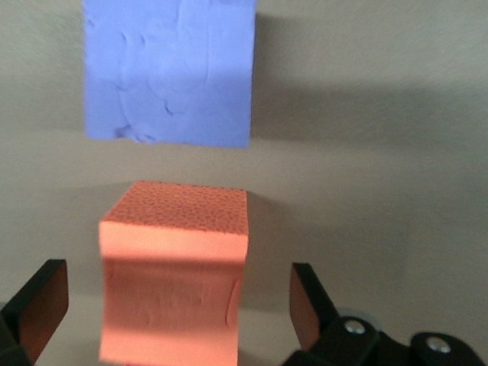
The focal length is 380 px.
pre-approach gripper alignment for the purple-blue cube at (x=169, y=60) (cm; use signs: + is right and down): [-0.2, -9.3]
distance, fingertips to the orange block at (x=173, y=284) (cm): 1.5
